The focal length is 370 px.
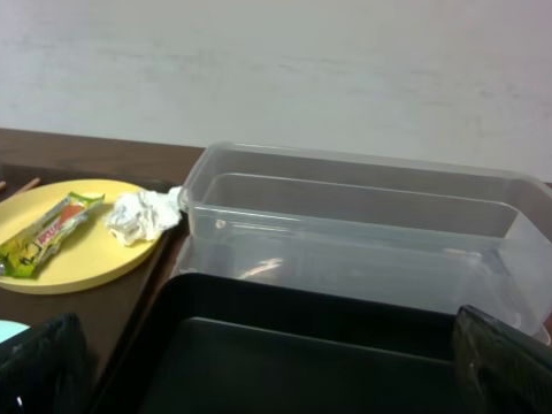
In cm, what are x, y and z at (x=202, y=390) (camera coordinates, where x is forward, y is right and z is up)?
(24.9, -4.9, -12.4)

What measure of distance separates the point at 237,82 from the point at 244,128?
0.072m

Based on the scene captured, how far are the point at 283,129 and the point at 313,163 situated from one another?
0.227m

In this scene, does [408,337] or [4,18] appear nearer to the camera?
[408,337]

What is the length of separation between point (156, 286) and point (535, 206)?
1.149ft

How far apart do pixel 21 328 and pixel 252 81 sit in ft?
1.427

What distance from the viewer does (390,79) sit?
543 millimetres

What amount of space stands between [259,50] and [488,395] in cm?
52.8

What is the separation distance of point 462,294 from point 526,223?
0.105 metres

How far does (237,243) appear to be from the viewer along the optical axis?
0.301 meters

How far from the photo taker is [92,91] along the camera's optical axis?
0.578 meters

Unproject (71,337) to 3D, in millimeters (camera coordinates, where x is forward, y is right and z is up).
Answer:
(89, -50, -32)

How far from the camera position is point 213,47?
536mm

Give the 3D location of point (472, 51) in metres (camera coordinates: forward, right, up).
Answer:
(0.518, 0.268, 0.214)

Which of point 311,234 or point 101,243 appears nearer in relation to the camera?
point 311,234

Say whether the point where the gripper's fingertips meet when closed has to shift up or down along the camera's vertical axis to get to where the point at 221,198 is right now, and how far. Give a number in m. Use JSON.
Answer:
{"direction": "up", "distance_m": 0.043}

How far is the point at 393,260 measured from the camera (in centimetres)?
30.0

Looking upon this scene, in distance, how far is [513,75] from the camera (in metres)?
0.530

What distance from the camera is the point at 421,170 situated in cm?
37.5

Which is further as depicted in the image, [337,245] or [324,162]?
[324,162]

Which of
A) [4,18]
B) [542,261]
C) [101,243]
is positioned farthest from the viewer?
[4,18]

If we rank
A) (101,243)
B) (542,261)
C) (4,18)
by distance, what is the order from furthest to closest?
(4,18) > (101,243) > (542,261)

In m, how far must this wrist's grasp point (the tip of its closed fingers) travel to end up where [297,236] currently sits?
0.197

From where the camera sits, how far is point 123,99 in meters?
0.581

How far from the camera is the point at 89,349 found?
26.8cm

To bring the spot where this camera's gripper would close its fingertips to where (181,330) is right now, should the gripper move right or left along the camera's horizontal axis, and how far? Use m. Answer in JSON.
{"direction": "left", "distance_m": 0.070}

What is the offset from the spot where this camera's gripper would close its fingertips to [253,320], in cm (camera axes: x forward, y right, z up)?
(20.2, -1.4, -5.6)
